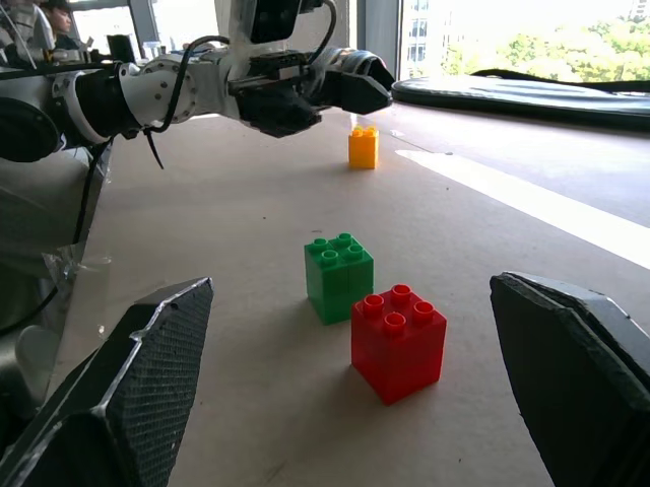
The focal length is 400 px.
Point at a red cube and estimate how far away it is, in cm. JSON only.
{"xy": [398, 327], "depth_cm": 16.2}
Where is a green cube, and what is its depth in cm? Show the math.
Pixel: (339, 266)
Edge pixels: (337, 237), (343, 320)
Size in the image = sqrt((343 - 337)^2 + (320 - 237)^2) = 83 px
Actual size ≈ 4.7 cm
Distance = focal length * actual size / size in the image = 400 * 4.7 / 83 = 22.7 cm
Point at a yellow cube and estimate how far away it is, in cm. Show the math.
Pixel: (364, 141)
Edge pixels: (364, 129), (364, 168)
Size in the image = 168 - 129 = 39 px
Actual size ≈ 4.2 cm
Distance = focal length * actual size / size in the image = 400 * 4.2 / 39 = 43.1 cm
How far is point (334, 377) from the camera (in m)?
0.191
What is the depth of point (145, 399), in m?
0.066
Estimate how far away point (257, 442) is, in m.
0.163
